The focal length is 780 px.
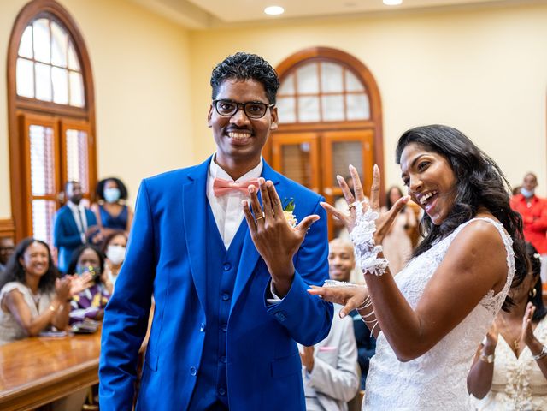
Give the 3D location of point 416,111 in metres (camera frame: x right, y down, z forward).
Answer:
(1.93, -1.26, 10.55)

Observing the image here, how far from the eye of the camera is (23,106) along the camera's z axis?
7.39 metres

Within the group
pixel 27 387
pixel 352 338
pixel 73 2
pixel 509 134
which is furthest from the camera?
pixel 509 134

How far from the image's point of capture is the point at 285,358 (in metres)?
1.99

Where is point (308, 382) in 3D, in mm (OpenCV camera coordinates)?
(158, 805, 3562)

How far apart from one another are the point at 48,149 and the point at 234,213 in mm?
6124

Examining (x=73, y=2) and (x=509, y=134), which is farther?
(x=509, y=134)

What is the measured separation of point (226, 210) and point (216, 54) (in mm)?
9199

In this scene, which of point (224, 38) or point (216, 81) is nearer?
point (216, 81)

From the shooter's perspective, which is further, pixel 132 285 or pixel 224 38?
pixel 224 38

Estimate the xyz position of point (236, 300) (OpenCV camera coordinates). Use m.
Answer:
(-0.09, 0.23, 1.92)

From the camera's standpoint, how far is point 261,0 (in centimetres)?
944

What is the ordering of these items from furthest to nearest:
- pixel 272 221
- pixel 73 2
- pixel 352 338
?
1. pixel 73 2
2. pixel 352 338
3. pixel 272 221

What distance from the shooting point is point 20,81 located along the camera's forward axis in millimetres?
7414

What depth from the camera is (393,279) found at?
1881 millimetres

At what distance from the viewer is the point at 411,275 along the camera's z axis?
2076 millimetres

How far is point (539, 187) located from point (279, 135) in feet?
11.6

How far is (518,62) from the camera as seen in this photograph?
33.8 ft

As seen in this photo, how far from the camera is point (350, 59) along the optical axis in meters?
10.6

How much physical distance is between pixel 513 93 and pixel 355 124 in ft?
6.95

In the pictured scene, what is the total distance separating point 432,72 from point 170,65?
11.6ft

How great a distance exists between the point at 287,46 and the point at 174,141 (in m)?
2.04

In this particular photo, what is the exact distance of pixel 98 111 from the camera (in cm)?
876
